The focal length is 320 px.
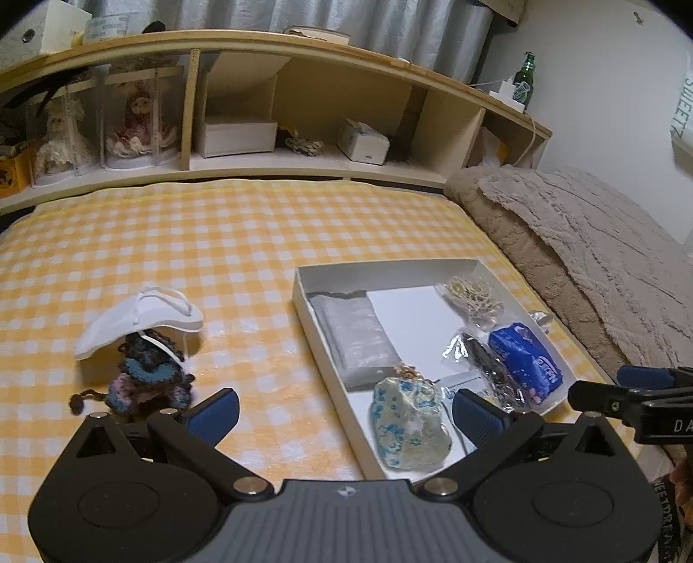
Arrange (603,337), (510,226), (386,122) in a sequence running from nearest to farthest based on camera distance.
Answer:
(603,337) < (510,226) < (386,122)

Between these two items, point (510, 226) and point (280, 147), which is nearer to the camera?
point (510, 226)

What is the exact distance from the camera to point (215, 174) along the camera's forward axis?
1.853ft

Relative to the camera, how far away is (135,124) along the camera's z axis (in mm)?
482

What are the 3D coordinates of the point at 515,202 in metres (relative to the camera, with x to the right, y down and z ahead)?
(0.376, -0.251, 0.614)

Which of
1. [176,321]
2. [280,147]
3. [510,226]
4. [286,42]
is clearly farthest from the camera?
[280,147]

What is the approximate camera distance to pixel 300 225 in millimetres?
522

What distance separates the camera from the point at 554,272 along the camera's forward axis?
22.25 inches

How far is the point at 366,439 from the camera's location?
0.838ft

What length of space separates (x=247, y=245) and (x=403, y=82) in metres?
0.749

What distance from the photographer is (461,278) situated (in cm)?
48.1

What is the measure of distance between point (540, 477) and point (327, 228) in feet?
1.704

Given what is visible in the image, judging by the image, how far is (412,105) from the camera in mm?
847

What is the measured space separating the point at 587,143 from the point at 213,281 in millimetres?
1077

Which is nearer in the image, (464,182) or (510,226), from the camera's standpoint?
(510,226)

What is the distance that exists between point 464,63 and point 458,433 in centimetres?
117.0

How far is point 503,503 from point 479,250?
0.667 m

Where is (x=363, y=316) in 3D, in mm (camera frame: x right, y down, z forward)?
(21, 1, 382)

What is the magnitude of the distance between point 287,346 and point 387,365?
11.3 centimetres

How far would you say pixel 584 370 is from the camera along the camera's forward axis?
455 millimetres

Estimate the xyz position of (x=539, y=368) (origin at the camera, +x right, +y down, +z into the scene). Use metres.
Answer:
(0.236, 0.064, 0.338)

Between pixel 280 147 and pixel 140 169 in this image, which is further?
pixel 280 147

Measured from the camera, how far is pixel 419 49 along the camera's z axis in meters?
0.745
